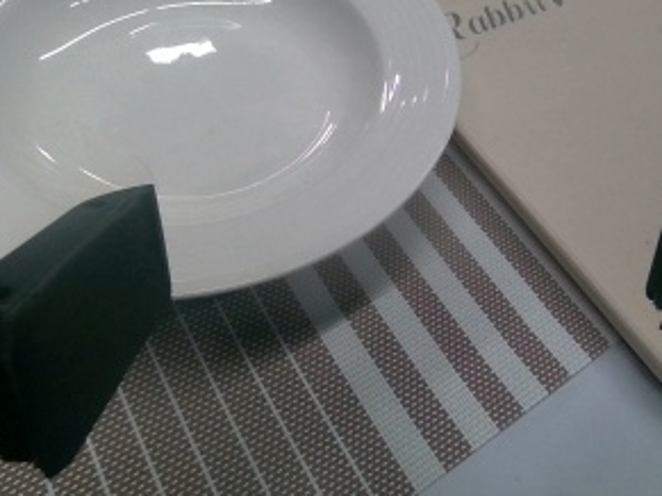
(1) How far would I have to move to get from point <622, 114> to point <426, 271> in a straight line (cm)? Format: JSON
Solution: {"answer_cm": 13.5}
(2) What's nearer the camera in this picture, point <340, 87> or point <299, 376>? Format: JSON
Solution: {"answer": "point <299, 376>"}
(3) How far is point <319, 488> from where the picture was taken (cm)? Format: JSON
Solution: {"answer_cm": 14.8}
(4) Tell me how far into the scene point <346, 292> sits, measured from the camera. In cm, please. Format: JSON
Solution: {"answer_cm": 18.1}
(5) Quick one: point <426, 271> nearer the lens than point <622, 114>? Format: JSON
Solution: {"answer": true}
